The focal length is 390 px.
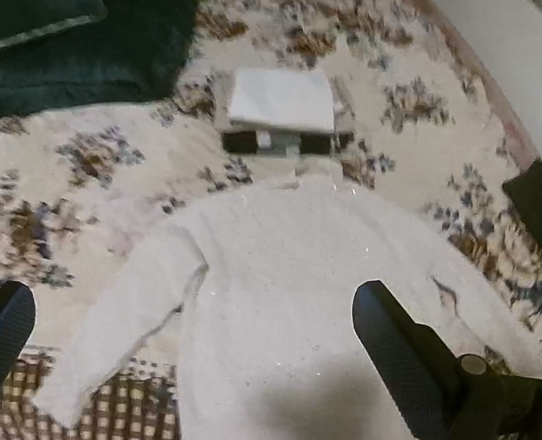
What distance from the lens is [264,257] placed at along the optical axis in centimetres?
72.4

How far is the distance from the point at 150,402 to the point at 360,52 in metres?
1.08

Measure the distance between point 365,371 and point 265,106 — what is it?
0.57 m

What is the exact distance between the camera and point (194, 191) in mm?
814

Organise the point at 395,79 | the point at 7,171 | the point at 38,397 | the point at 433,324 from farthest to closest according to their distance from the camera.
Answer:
the point at 395,79 → the point at 7,171 → the point at 433,324 → the point at 38,397

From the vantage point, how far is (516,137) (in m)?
0.97

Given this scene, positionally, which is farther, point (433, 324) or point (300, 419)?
point (433, 324)

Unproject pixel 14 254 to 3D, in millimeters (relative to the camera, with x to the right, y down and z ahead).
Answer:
(-538, 90, 688)

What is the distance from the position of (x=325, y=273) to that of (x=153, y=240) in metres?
0.34

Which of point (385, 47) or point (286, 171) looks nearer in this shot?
point (286, 171)

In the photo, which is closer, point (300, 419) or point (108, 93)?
point (300, 419)

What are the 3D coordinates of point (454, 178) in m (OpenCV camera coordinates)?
(0.452, -0.086, 0.866)

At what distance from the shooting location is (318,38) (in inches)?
44.23

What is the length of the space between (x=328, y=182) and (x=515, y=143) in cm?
63.4

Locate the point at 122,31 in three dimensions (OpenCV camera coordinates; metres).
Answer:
(-0.389, -0.509, 0.896)

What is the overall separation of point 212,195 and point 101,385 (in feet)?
1.44

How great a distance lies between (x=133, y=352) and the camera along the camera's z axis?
607 millimetres

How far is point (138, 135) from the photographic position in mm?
893

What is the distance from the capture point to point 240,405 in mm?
568

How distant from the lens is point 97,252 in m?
0.71

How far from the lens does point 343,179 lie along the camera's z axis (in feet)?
2.75

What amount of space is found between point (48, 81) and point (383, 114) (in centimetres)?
92.7

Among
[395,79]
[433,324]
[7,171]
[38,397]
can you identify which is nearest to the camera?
[38,397]
